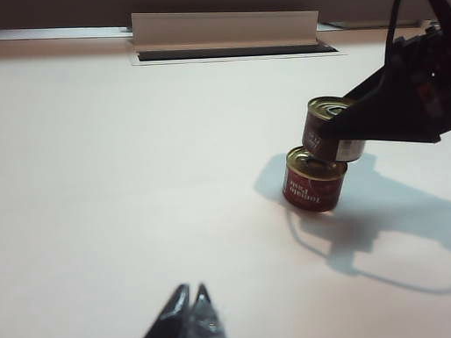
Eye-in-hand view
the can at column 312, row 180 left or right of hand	Right.
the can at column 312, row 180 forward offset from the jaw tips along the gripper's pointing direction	21.9 centimeters.
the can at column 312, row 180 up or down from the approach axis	Down.
